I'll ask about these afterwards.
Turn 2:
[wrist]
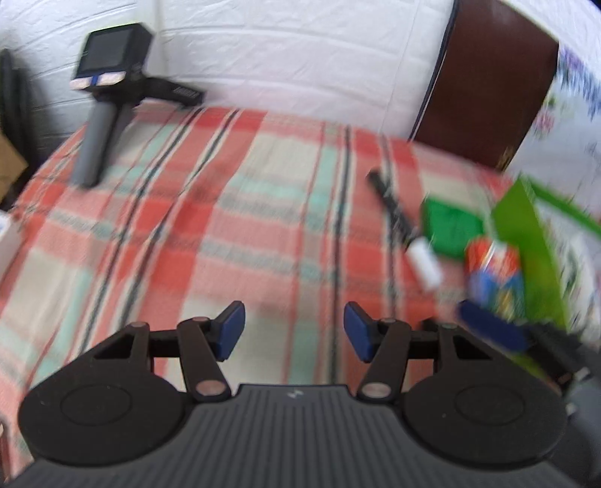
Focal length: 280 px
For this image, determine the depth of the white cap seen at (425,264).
0.209 meters or so.
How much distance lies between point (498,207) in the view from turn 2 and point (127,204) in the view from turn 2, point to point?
Approximately 0.388 meters.
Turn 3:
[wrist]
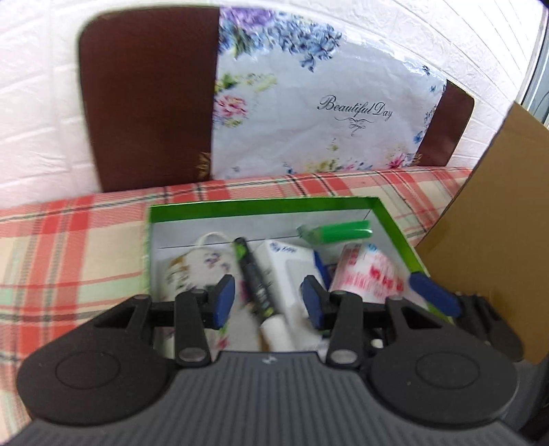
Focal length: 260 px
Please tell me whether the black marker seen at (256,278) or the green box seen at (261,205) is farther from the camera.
The green box is more distant.
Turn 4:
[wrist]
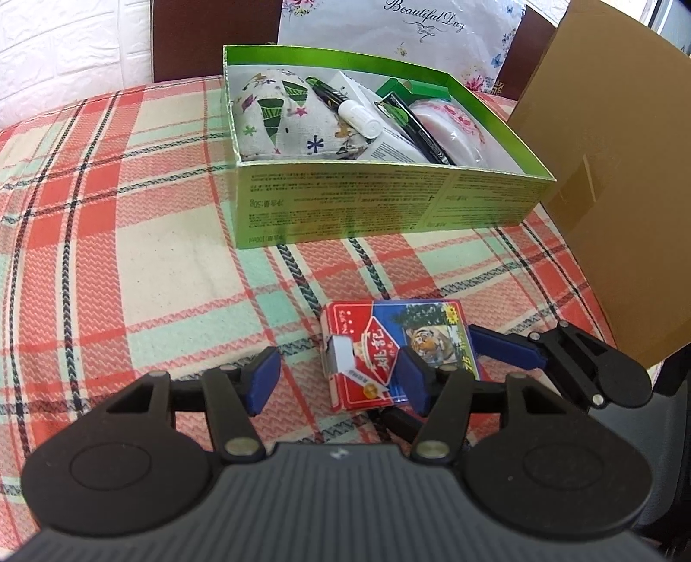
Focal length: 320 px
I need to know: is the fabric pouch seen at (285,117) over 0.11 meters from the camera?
yes
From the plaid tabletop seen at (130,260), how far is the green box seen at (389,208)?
It comes to 0.171 meters.
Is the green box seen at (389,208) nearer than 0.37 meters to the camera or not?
yes
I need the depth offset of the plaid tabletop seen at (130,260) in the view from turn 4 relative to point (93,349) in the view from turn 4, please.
Roughly 0.035 meters farther from the camera.
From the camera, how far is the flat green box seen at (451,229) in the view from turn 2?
Somewhere near 0.227 meters.
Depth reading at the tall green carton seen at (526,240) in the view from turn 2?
I'd say 0.199 meters.
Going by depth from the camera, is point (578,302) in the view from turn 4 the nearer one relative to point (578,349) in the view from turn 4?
no
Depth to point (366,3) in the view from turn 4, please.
Somewhere near 0.331 meters.
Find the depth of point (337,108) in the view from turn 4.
0.222 meters.
